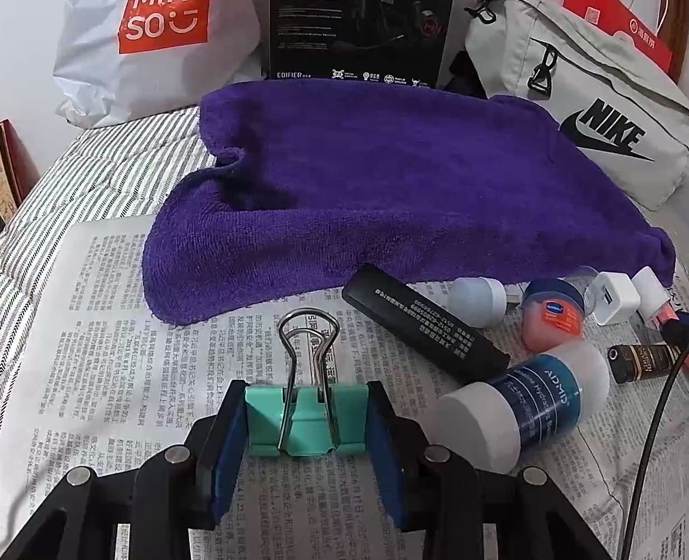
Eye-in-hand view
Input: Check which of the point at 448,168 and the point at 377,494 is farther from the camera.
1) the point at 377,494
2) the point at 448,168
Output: 2
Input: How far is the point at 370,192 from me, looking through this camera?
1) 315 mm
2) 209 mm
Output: 2
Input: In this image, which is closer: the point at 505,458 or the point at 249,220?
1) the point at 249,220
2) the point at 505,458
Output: 2
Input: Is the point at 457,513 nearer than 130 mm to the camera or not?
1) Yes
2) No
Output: 1
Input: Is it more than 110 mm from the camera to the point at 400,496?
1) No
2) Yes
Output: 1
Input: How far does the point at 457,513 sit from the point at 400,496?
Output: 14 mm
